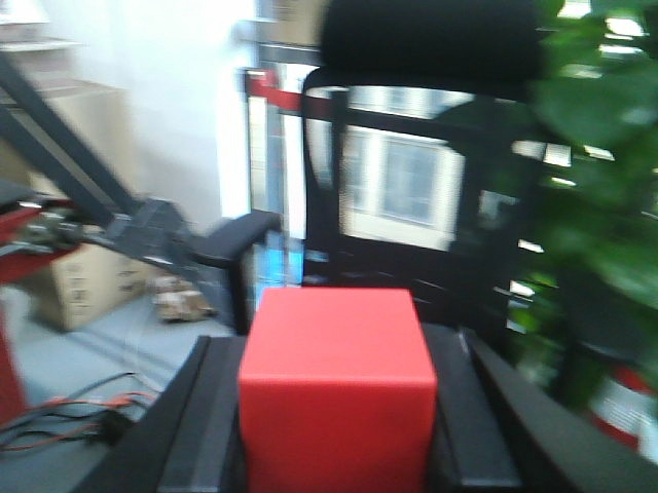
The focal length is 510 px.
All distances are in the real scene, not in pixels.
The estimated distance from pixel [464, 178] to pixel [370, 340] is 89.8 centimeters.
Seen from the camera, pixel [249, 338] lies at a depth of 8.9 centimeters.
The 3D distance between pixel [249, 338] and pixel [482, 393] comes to 4.2 centimeters.
